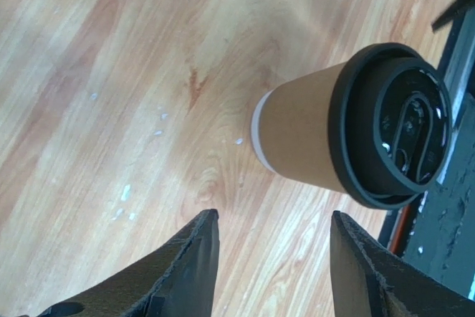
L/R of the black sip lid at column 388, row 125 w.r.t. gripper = Right
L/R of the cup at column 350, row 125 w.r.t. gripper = Right
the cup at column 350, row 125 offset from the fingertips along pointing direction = 7.9 cm
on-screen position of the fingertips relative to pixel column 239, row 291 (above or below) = Above
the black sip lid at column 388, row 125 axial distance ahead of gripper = 8.2 cm
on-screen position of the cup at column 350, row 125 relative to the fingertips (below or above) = Above
